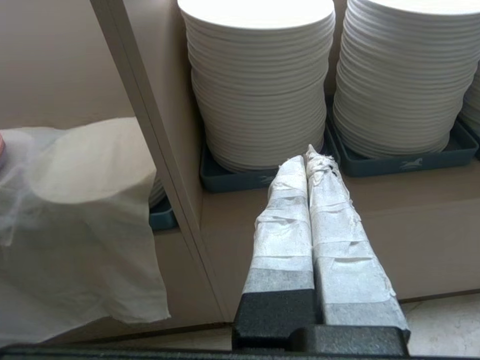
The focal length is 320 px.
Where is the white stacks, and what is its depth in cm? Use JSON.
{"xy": [262, 85], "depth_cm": 48.7}
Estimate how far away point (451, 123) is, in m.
0.601
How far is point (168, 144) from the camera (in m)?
0.428
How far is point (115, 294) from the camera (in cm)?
57.5
